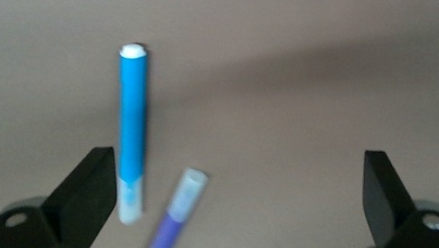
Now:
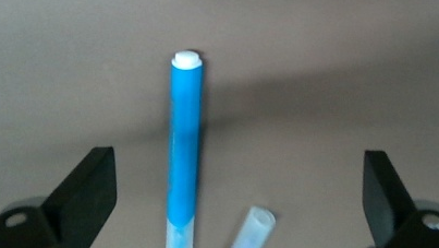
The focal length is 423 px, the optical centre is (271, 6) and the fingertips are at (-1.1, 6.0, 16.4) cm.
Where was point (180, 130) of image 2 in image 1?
[127, 108]
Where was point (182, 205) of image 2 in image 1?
[131, 166]
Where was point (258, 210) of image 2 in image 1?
[192, 171]
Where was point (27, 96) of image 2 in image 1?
[5, 80]
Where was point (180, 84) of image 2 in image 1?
[127, 70]
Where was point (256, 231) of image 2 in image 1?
[190, 187]
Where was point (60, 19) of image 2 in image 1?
[34, 17]
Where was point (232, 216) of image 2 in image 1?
[172, 175]
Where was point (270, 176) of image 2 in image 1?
[202, 144]
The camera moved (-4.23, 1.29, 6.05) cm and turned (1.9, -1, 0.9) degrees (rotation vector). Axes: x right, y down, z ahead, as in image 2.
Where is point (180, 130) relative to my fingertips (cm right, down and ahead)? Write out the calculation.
Same point in image 1: (127, 108)
Lens distortion: small
Corrected for the turn = (127, 108) rotated by (-1.9, 1, -0.9) degrees = (136, 125)
Parallax in x = 136 − 180 = -44 px
Pixels from centre = 136 − 271 = -135 px
Depth = (focal length × move right − pixels from centre × move ahead) ÷ parallax = (423 × (-4.23) − (-135) × 6.05) ÷ (-44) = (-1789.29 − (-816.75)) ÷ (-44) = -972.54 ÷ (-44) = 22.1 cm
Right of the camera = (x − centre x) × depth ÷ focal length = (180 − 271) × 22.1 ÷ 423 = -4.8 cm
Down from the camera = (y − centre y) × depth ÷ focal length = (130 − 6) × 22.1 ÷ 423 = 6.5 cm
From the fingertips = (right, down, depth) − fingertips = (-4.8, 6.5, 22.1) − (-1.1, 6.0, 16.4) = (-3.7, 0.5, 5.7) cm
Between the fingers? no
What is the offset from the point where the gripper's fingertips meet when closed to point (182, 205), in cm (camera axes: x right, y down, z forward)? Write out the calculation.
Same point in image 1: (131, 166)
Lens distortion: small
Corrected for the turn = (131, 166) rotated by (-1.9, 1, -0.9) degrees = (140, 183)
Parallax in x = 140 − 182 = -42 px
Pixels from centre = 140 − 271 = -131 px
Depth = (focal length × move right − pixels from centre × move ahead) ÷ parallax = (423 × (-4.23) − (-131) × 6.05) ÷ (-42) = (-1789.29 − (-792.55)) ÷ (-42) = -996.74 ÷ (-42) = 23.7 cm
Right of the camera ≈ -5.1 cm
Down from the camera ≈ 11.3 cm
From the fingertips = (right, down, depth) − fingertips = (-5.1, 11.3, 23.7) − (-1.1, 6.0, 16.4) = (-4.0, 5.3, 7.3) cm
Between the fingers? no
